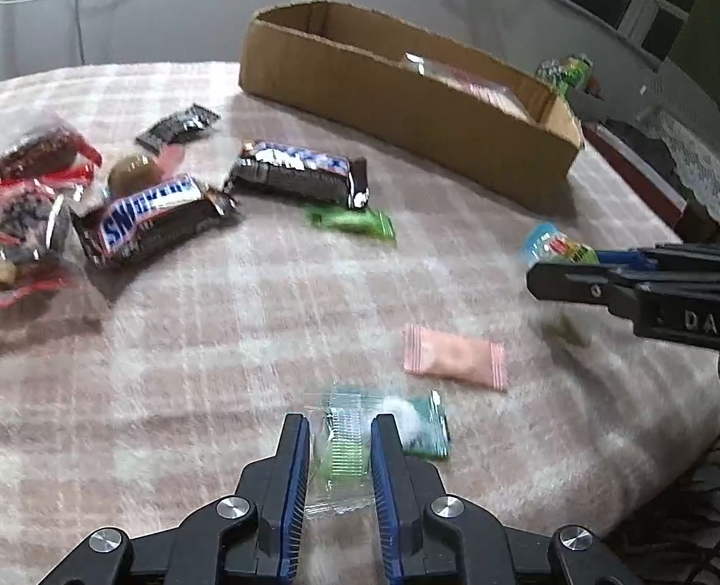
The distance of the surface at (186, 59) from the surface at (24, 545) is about 30.6 inches.
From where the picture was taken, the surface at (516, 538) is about 2.8 inches away.
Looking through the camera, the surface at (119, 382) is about 5.0 inches away.
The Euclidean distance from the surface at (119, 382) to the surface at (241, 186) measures 5.0 inches.
